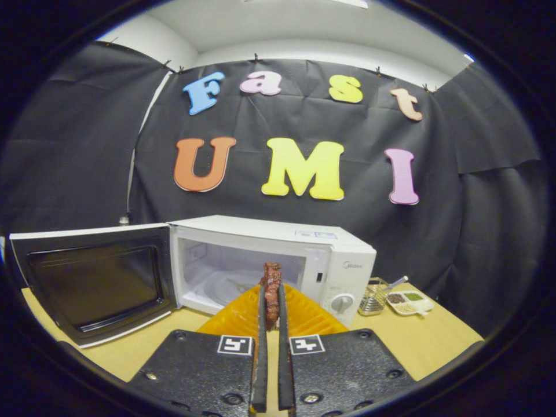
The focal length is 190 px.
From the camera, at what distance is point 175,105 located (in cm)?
79.1

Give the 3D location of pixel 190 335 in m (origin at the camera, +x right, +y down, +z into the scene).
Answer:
(-0.038, 0.065, 0.057)

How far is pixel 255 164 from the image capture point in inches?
31.09

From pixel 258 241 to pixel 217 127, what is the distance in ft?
2.475

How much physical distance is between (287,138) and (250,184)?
294 mm

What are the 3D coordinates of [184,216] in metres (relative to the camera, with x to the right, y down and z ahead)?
(-0.430, 0.043, 0.779)

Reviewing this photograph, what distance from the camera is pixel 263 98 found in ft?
2.639

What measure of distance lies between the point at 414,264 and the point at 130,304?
3.473ft

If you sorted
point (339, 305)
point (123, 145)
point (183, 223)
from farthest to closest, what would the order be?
point (123, 145), point (183, 223), point (339, 305)

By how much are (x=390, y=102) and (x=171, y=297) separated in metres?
1.322

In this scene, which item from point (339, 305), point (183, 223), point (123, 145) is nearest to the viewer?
point (339, 305)

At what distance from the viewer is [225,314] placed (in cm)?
8.8

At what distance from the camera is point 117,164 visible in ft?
2.200

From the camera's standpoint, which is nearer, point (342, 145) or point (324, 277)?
point (324, 277)

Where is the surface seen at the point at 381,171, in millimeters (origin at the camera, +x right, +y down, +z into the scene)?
(462, -189, 722)

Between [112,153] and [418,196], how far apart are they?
61.80 inches

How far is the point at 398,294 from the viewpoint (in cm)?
48.2

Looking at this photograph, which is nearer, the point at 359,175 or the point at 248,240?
the point at 248,240

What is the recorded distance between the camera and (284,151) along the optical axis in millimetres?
785

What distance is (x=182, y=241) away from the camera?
38.9 centimetres

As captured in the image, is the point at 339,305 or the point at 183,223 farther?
the point at 183,223

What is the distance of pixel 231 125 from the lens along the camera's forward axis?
0.809 meters

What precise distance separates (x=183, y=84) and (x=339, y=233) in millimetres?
1255
